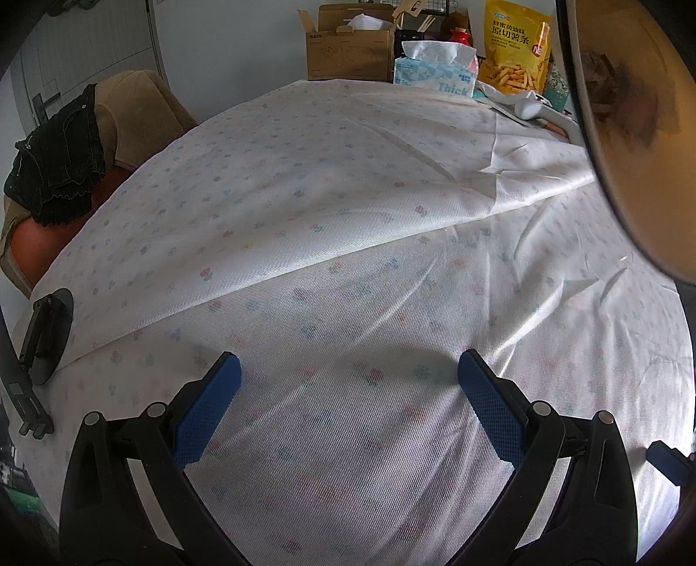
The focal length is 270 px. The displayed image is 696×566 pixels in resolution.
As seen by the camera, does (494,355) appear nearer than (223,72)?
Yes

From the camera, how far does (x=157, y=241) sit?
16.1 cm

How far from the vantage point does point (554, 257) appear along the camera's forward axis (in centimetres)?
15.0

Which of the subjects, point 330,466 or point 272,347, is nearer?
point 330,466

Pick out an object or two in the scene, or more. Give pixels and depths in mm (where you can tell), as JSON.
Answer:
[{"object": "flowered tablecloth", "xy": [326, 209], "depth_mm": 154}, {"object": "yellow snack bag", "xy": [518, 48]}, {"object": "cardboard box", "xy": [348, 52], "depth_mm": 366}, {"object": "tissue box", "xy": [435, 74], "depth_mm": 325}]

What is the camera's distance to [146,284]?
0.13m

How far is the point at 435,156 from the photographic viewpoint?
0.22 metres

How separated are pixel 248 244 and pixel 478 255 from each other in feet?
0.44

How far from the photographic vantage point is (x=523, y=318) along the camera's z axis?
0.405ft

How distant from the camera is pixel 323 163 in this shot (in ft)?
0.69

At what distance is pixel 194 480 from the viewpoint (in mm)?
78

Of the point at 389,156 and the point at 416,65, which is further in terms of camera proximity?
the point at 416,65

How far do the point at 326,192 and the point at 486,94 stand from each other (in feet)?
1.50

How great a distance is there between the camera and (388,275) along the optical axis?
5.60 inches

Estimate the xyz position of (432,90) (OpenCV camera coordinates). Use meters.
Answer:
(0.132, -0.296, 0.330)

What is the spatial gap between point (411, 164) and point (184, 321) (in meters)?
0.20

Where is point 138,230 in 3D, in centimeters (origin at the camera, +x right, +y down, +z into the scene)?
(-17.5, -4.0, 17.0)

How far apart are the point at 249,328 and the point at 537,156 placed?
0.32 metres
